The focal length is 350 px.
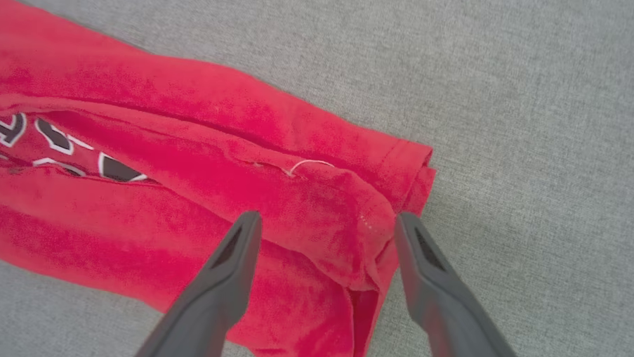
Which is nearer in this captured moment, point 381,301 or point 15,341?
point 381,301

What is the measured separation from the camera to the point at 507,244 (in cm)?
16.8

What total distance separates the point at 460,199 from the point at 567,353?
0.089 metres

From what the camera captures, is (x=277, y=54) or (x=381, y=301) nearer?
(x=381, y=301)

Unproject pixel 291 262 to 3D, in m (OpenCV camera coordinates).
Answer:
(-0.012, 0.040, 0.164)

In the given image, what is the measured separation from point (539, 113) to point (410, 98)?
2.67 inches

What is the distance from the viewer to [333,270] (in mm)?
151

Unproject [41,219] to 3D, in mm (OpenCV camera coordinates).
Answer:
(-150, 22, 187)

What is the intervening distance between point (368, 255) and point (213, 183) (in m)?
0.082

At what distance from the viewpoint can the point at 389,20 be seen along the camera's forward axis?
20.0 cm

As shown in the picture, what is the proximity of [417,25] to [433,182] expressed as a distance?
91mm

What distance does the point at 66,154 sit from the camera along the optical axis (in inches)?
7.83

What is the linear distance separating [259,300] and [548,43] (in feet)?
0.675

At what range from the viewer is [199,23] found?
21.3 centimetres

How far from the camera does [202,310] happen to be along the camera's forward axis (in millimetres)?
71

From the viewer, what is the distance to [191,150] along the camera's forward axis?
17.5 cm

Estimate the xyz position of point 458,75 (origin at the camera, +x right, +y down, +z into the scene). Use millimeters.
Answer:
(77, -56, 188)

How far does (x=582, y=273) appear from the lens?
0.532 feet

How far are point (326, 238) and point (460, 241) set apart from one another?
70 mm

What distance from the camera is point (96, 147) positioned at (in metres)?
0.188
